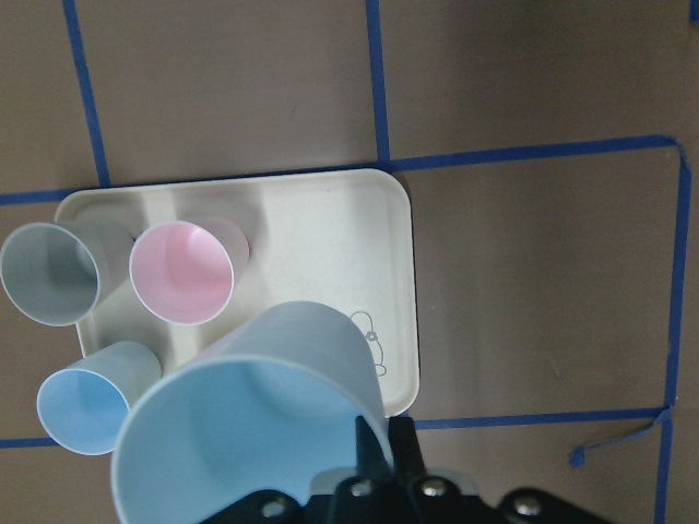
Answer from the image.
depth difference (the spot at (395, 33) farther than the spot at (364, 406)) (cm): 26
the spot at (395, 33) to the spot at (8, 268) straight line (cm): 35
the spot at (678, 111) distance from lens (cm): 39
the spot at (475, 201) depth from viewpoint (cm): 42
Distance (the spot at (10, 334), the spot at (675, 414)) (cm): 62
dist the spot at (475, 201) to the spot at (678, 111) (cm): 17
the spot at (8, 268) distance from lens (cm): 39
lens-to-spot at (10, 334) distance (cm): 47
